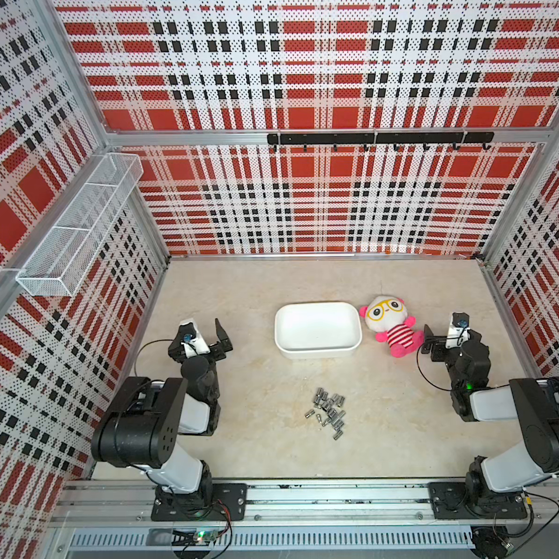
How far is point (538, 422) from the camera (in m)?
0.471
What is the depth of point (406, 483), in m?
0.783
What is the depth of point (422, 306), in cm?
110.0
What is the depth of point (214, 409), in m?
0.723
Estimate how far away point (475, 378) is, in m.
0.722
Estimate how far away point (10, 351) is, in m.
0.639
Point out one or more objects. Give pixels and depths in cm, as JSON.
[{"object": "white plastic storage box", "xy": [300, 328], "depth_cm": 106.5}, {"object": "green circuit board", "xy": [202, 537], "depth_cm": 70.1}, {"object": "white wire mesh basket", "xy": [55, 266], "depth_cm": 69.4}, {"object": "aluminium base rail", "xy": [281, 520], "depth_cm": 74.8}, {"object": "pink white plush doll", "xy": [387, 316], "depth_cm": 98.3}]
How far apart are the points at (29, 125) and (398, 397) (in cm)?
103.1
